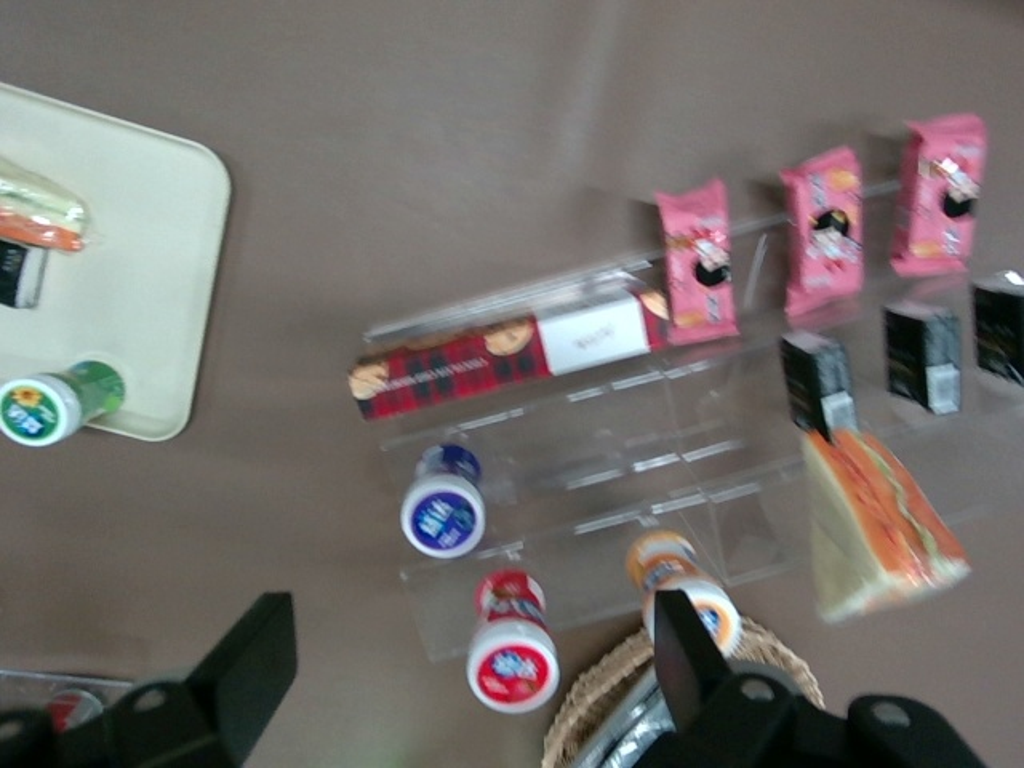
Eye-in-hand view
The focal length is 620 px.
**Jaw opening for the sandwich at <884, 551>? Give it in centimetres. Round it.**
8cm

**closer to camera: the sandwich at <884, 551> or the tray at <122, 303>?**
the sandwich

